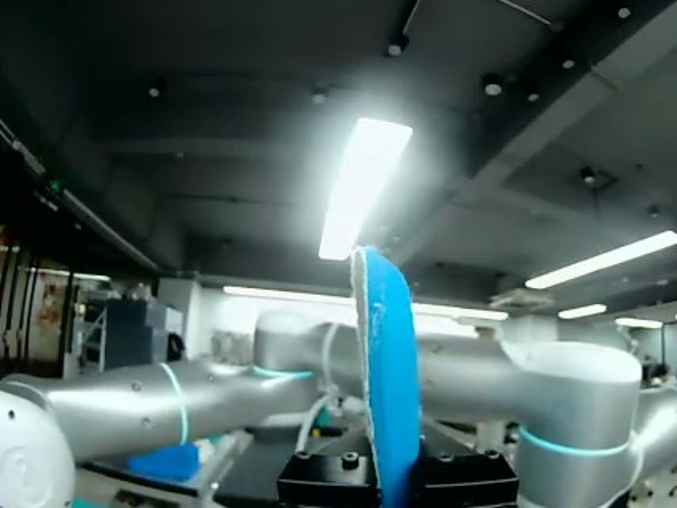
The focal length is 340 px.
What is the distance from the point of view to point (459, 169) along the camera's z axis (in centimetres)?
281.4

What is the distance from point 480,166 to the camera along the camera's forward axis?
2.423m

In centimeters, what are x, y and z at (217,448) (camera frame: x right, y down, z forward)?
(-75.6, 107.7, 163.7)

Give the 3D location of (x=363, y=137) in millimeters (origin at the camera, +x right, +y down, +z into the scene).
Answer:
(130, -690, 1912)

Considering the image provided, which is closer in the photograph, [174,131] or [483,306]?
[174,131]

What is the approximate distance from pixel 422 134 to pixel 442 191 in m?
0.711

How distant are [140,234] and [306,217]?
2.476m

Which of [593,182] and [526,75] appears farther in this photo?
[593,182]

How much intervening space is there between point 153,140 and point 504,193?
11.199 feet

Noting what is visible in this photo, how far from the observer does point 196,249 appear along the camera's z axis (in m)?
5.550

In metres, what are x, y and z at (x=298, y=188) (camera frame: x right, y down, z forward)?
(-0.448, -0.722, 3.665)

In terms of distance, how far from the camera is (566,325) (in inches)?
191.11

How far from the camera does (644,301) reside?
4.129 meters

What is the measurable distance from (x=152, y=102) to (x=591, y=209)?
4.439 m

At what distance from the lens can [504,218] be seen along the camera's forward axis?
11.273 feet

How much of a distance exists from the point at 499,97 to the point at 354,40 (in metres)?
1.092

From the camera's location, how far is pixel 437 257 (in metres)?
4.745

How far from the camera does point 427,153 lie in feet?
9.317

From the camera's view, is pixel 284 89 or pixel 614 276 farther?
pixel 614 276

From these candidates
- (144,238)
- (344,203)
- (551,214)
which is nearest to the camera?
(344,203)

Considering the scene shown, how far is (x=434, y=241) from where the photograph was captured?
428.5cm

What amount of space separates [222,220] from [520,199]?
12.617 feet

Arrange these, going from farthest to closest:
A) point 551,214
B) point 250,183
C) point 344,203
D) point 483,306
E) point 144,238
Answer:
point 483,306 → point 144,238 → point 250,183 → point 551,214 → point 344,203
